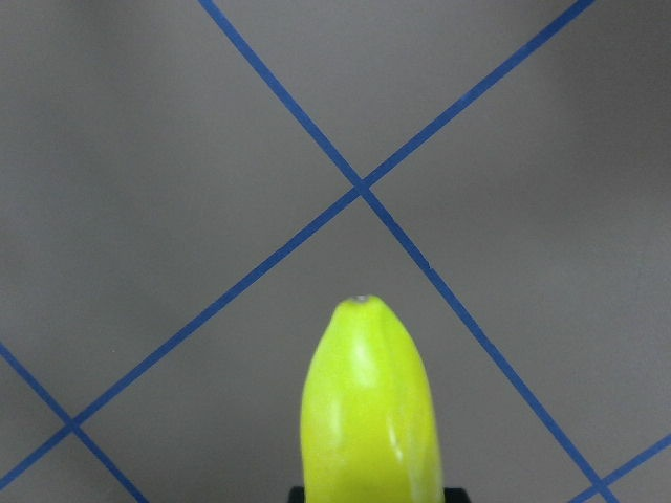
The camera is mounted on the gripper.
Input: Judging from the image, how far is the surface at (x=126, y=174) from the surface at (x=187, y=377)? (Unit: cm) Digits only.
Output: 21.5
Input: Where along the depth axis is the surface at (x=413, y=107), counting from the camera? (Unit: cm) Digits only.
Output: 44.9
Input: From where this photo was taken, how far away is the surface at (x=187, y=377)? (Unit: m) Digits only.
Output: 0.504
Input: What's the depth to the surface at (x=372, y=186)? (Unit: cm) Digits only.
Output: 46.3
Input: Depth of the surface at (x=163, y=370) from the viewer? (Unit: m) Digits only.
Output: 0.504
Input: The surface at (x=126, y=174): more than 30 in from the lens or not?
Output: No
